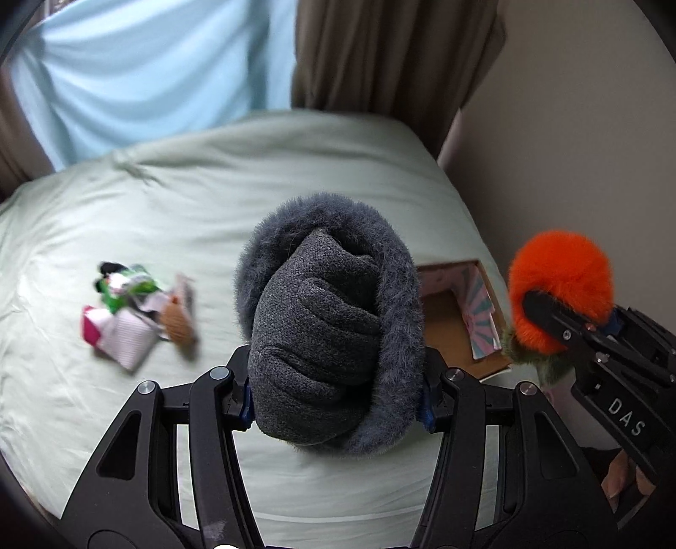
[INFO] far object the point at column 208, row 378 vs the pale green bed at pixel column 262, row 177: The pale green bed at pixel column 262, row 177
[INFO] farther one between the point at column 481, row 164 and the grey fur-trimmed glove at pixel column 333, row 338: The point at column 481, row 164
[INFO] depth at the point at column 328, row 216: 8.0 cm
[INFO] range the grey fur-trimmed glove at pixel column 333, row 338 to the pale green bed at pixel column 262, row 177: 47.7 cm
